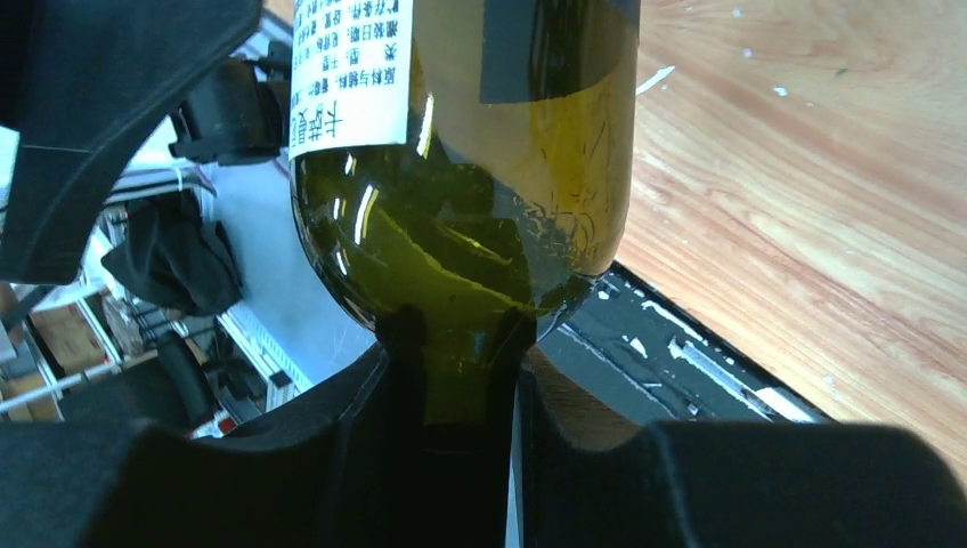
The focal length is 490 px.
[INFO] nearer the camera, the label located at (350, 34) or the black cloth located at (172, 263): the label
[INFO] the black cloth located at (172, 263) est. width: 0.19 m
